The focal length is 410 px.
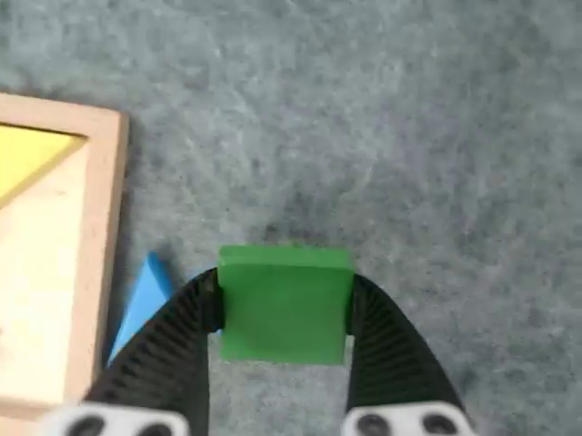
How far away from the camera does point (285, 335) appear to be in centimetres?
12.1

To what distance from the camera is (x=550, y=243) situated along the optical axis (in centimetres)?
14.8

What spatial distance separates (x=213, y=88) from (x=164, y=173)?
34 millimetres

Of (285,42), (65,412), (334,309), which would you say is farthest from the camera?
(285,42)

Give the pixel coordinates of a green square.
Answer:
(284, 304)

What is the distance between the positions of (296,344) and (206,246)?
0.161 ft

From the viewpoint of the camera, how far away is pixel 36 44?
142 mm

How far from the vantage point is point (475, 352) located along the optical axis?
15.2cm

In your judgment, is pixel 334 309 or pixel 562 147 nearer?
pixel 334 309

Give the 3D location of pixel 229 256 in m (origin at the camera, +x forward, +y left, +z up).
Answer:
(0.115, 0.016, -0.012)

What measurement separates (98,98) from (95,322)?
77 mm

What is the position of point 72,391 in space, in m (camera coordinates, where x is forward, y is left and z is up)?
(0.143, 0.074, -0.061)

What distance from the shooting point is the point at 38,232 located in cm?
14.4

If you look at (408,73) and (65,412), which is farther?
(408,73)

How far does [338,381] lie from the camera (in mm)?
153

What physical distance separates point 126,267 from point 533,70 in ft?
0.519

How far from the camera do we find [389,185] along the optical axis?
0.146 m

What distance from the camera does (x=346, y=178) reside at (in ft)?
0.479

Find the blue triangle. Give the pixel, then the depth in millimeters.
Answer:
(141, 304), 142 millimeters
